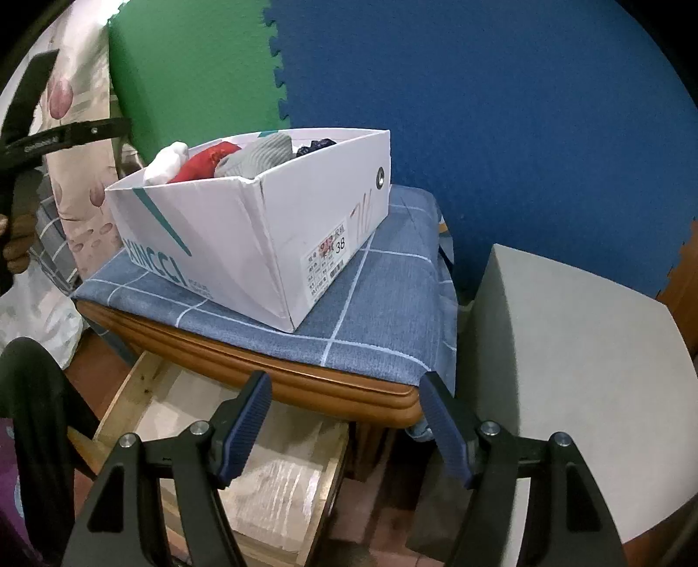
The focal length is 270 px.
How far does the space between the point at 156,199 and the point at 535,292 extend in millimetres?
395

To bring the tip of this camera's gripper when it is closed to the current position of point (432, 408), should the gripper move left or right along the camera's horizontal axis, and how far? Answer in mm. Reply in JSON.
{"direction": "right", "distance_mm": 35}

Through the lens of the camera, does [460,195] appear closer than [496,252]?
No

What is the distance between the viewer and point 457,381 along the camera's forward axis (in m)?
0.402

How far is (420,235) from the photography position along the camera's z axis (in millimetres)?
297

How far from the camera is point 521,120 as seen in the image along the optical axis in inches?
11.44

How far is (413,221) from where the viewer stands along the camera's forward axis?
0.322 m

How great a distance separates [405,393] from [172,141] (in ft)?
2.731

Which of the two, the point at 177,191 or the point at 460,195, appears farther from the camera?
the point at 460,195

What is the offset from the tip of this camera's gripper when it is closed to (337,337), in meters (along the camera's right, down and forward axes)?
(-0.005, -0.012, 0.055)

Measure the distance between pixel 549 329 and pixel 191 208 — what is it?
0.339 metres

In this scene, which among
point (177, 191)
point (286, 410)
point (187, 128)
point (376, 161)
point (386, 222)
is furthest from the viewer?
point (187, 128)

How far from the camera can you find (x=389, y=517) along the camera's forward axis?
1.404 ft

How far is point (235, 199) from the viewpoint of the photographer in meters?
0.132

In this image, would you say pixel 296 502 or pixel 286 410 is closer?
pixel 296 502

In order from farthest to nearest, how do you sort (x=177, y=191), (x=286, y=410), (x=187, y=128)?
(x=187, y=128)
(x=286, y=410)
(x=177, y=191)

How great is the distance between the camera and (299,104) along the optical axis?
0.413 m

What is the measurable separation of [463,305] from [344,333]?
1.634 ft

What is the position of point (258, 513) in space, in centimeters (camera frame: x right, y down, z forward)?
(-11.1, 27.6, 25.5)

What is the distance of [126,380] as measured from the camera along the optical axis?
0.317 metres

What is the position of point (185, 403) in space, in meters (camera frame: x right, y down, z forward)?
(-0.268, 0.172, 0.372)

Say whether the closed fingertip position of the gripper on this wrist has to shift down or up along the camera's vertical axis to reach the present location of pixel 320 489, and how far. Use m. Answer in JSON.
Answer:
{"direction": "down", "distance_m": 0.209}

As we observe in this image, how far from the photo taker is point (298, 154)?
238 millimetres

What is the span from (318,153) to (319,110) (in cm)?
36.8

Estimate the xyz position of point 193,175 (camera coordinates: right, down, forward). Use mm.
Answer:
(-153, -128, 219)

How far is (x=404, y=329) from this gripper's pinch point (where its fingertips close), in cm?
7.6

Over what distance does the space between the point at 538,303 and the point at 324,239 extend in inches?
9.87
